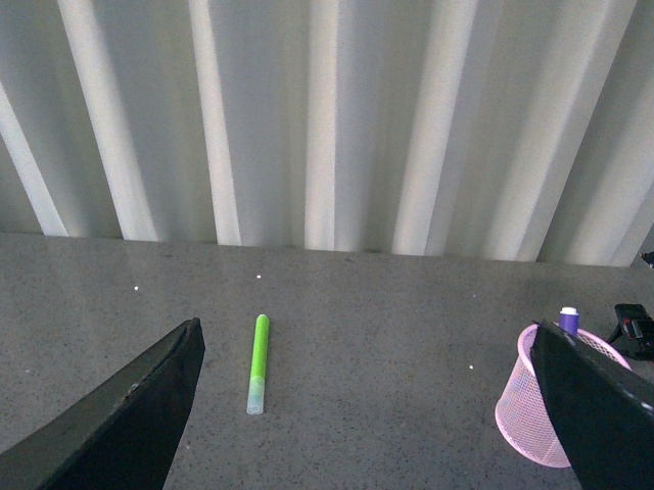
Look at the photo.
Input: Which has the larger depth value, the spot at (345, 451) or the lime-green marker seen at (258, 364)?
Output: The lime-green marker seen at (258, 364)
Input: Which has the larger depth value, the spot at (6, 165) or the spot at (1, 359)?
Output: The spot at (6, 165)
Input: Which has the larger depth value, the spot at (576, 379) or the spot at (474, 92)?
Output: The spot at (474, 92)
Input: What's the z-distance of the spot at (78, 71) from the camera?
Output: 528 millimeters
Input: Find the distance between the spot at (242, 35) and the camera.
Output: 504 millimeters
